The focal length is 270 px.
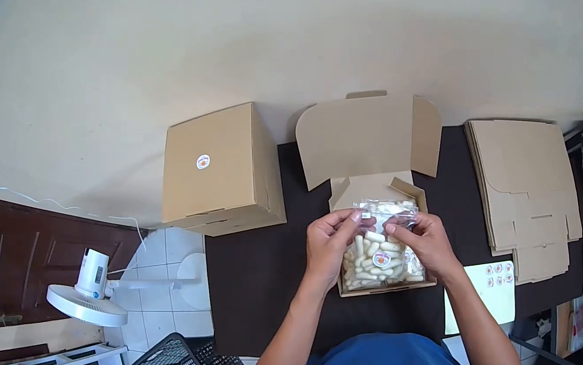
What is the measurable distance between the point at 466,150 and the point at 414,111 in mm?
213

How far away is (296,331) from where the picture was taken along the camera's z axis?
1.160ft

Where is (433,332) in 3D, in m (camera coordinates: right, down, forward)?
(0.326, 0.342, 0.495)

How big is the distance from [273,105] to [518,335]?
4.946ft

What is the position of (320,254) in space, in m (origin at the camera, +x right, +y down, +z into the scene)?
(0.041, 0.102, 0.374)

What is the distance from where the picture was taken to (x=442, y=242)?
34.5 centimetres

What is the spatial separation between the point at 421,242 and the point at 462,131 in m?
0.435

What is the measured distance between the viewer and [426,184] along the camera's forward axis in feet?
1.983

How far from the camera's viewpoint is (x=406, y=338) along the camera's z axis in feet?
1.168

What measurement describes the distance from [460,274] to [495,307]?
1.076ft

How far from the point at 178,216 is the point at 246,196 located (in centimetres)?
14.8

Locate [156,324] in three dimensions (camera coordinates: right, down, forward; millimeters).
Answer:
(-881, 822, 1368)

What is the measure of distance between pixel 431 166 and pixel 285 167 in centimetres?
35.4

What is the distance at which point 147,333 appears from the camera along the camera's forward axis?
4.472 ft

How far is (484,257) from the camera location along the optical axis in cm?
51.3

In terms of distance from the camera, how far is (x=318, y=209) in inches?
24.91

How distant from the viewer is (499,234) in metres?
0.499

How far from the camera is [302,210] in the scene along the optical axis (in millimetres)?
643
